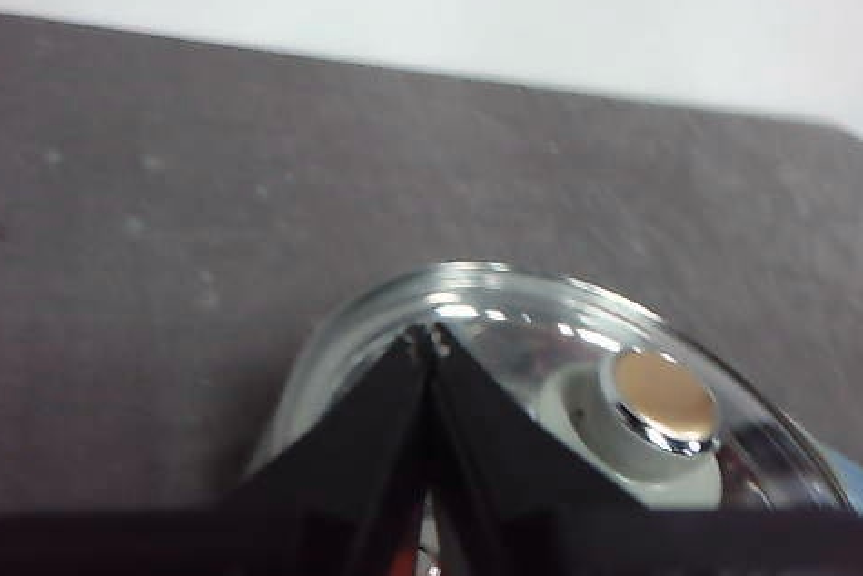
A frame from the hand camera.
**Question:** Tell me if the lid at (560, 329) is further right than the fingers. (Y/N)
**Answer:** Y

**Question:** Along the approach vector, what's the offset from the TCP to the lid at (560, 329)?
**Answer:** 236 mm forward.

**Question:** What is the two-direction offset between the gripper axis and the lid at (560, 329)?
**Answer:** 65 mm right and 135 mm down.

